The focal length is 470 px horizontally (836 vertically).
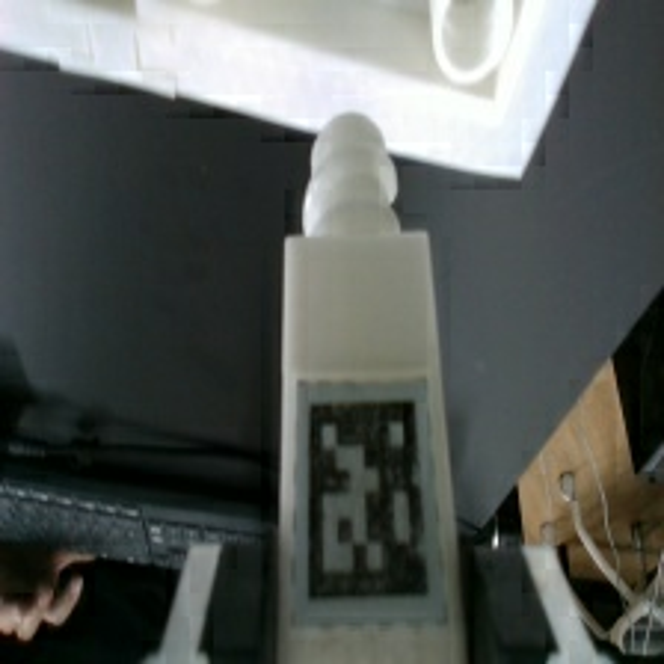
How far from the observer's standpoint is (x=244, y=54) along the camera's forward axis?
20.3cm

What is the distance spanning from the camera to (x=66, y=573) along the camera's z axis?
0.539 meters

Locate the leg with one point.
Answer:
(360,416)

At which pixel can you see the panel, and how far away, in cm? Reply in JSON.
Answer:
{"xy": [357, 75], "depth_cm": 20.6}

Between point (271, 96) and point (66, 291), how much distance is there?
209mm

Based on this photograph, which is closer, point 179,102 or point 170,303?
point 179,102

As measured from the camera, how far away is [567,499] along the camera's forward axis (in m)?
2.102

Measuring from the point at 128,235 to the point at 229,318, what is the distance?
0.250ft

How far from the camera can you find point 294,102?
0.213 m

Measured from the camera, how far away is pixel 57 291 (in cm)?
33.5

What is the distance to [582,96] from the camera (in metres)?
0.244

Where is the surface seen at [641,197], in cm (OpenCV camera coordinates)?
(18.0, -4.3, 27.7)

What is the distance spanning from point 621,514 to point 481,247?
7.696 feet

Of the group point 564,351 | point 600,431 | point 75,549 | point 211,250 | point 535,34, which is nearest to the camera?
point 535,34

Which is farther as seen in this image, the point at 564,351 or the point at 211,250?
the point at 564,351

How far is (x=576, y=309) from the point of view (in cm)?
33.1

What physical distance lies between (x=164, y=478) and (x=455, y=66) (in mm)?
403

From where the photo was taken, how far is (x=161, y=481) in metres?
0.491

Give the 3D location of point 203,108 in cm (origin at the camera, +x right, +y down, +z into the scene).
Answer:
(-7.2, -6.6, 25.2)
